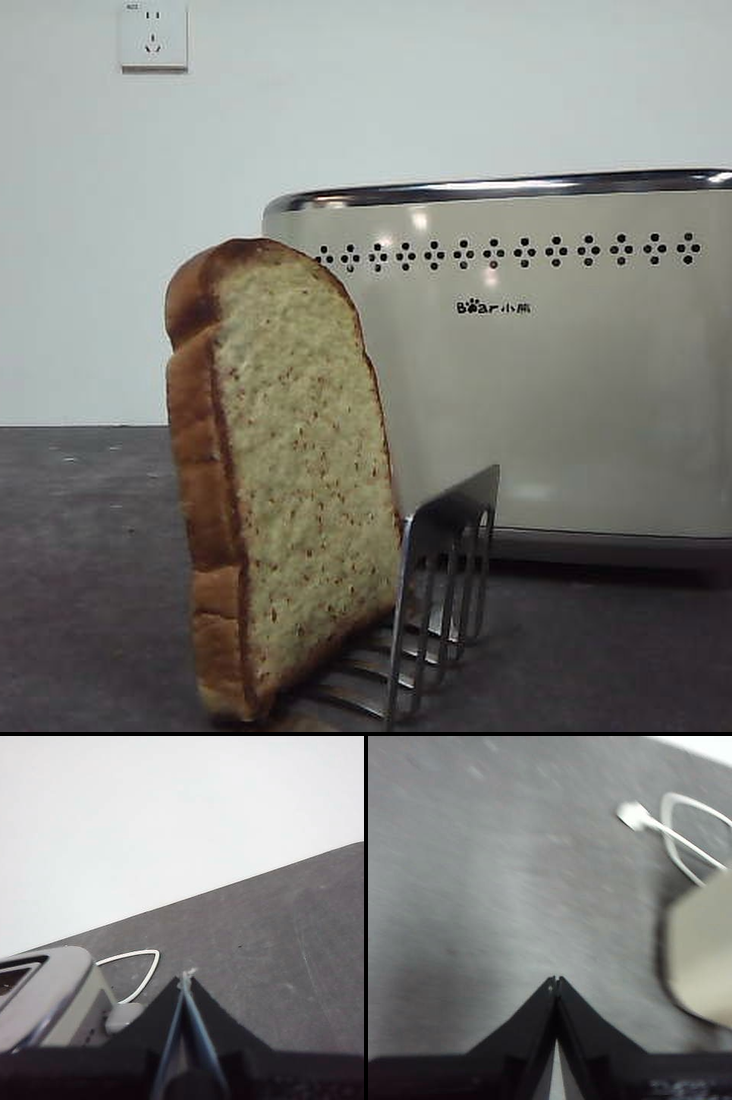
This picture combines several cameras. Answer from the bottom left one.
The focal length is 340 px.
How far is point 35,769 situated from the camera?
0.68 metres

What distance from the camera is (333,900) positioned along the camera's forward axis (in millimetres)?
582

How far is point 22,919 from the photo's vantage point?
2.688 ft

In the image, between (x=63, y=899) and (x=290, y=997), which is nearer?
(x=290, y=997)

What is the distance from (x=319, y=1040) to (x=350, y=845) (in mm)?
563

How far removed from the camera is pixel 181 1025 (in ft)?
0.38

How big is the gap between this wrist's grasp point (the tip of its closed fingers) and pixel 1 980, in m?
0.25

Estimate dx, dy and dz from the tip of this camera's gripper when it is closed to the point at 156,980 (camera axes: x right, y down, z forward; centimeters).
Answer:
(-4.3, 7.5, 41.3)

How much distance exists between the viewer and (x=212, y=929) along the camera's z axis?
637 millimetres

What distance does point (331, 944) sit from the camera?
1.573ft

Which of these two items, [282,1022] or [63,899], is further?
[63,899]

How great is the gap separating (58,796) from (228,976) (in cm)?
50.5

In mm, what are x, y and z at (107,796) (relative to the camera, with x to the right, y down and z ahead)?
(-153, -248, 707)

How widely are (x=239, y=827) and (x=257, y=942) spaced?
0.31 metres

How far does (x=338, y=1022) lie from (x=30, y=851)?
67.8 cm

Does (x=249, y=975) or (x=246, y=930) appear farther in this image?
(x=246, y=930)

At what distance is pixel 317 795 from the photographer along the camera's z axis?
0.72 metres

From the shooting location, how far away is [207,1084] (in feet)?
0.27

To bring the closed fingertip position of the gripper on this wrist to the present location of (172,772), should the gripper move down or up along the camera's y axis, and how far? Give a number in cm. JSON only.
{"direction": "up", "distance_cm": 31.9}

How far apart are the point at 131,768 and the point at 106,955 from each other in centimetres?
37.5

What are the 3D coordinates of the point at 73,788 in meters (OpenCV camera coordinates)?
(-0.218, -0.261, 0.698)

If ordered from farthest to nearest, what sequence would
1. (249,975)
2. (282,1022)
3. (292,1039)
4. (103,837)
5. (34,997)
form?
(103,837) → (249,975) → (282,1022) → (292,1039) → (34,997)

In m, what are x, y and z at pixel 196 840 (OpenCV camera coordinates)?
(0.033, -0.170, 0.753)

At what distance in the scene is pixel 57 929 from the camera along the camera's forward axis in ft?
2.73

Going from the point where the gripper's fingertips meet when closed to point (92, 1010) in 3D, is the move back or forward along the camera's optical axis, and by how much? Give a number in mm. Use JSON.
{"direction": "forward", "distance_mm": 136}

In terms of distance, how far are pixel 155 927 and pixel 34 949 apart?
0.33 metres

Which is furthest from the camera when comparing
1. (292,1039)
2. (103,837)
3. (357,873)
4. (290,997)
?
(103,837)
